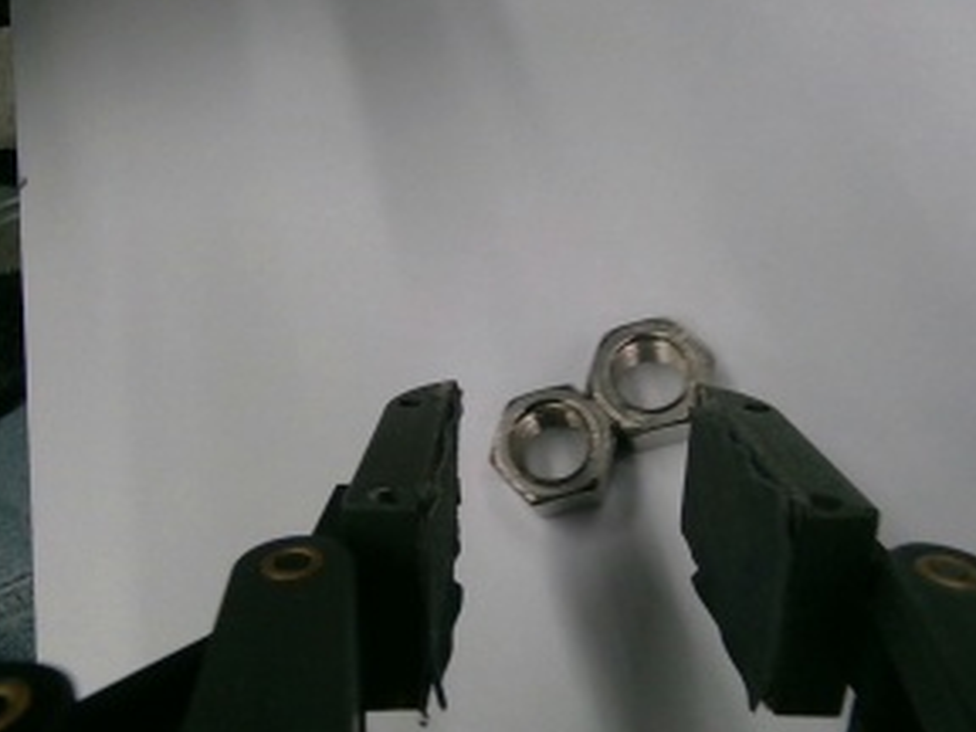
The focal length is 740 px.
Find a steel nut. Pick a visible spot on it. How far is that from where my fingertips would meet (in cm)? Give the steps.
Where the fingertips would meet: at (558, 429), depth ≈ 11.2 cm
Steel nut: at (554, 411), depth ≈ 14.0 cm
Forward = object depth - fingertip depth = 14.0 - 11.2 = 2.8 cm
Right of the fingertips ≈ 0.1 cm
Down from the fingertips ≈ -0.2 cm
Straight-line distance = √(forward² + right² + down²) = √(2.8² + 0.1² + (-0.2)²) = 2.8 cm
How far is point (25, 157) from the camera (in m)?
0.206
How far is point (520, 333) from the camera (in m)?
0.156
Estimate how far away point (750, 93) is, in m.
0.164
